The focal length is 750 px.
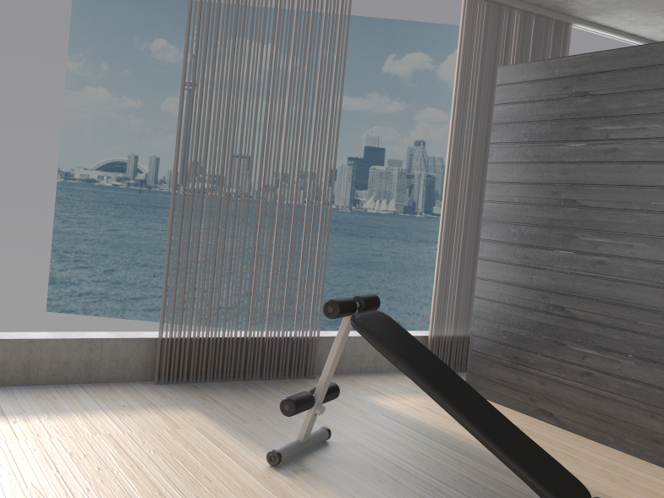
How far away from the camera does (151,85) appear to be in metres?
33.5

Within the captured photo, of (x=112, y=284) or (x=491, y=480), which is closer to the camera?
(x=491, y=480)

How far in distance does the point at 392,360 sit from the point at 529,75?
2430 millimetres

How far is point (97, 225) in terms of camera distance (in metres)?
33.8

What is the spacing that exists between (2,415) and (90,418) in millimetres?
405

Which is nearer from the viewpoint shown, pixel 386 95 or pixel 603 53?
pixel 603 53

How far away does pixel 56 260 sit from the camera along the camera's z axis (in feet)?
111

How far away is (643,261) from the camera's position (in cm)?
396

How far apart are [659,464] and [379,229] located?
100.0 feet

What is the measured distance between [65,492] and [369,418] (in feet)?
6.04

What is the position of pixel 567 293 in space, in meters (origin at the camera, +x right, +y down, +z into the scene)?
(1.35, 0.25, 4.36)

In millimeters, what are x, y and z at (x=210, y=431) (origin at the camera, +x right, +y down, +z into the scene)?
(-587, 879, 3615)

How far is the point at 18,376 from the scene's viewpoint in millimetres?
4025

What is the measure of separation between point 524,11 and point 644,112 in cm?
194

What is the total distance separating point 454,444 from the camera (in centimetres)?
384

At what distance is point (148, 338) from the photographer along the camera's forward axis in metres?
4.40

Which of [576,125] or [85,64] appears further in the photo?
[85,64]

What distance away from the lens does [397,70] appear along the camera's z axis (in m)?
33.8

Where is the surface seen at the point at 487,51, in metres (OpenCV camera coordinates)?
(1.13, -1.43, 5.47)

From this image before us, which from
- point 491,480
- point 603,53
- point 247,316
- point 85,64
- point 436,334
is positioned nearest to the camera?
point 491,480

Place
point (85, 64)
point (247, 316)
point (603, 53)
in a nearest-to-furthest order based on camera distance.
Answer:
point (603, 53)
point (247, 316)
point (85, 64)

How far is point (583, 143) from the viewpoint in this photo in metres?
4.31

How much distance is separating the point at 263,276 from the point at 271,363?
1.86 feet
